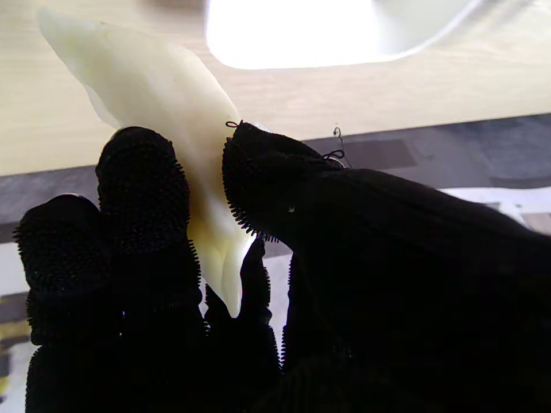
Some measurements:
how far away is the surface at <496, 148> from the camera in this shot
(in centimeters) 59.7cm
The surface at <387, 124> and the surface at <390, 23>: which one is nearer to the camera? The surface at <390, 23>
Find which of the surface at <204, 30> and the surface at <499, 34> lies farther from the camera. The surface at <499, 34>
